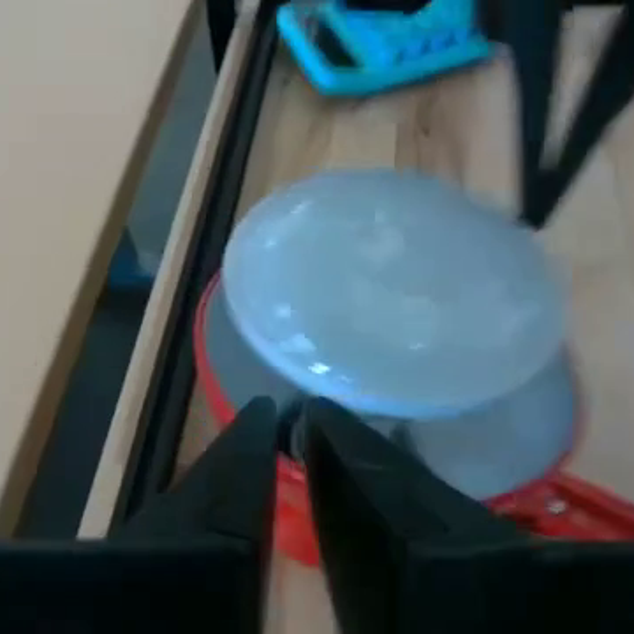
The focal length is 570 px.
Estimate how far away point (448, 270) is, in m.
0.158
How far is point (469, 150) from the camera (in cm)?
39.3
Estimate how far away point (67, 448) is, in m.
0.315
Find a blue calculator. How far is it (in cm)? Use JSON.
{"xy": [365, 51], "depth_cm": 42.9}
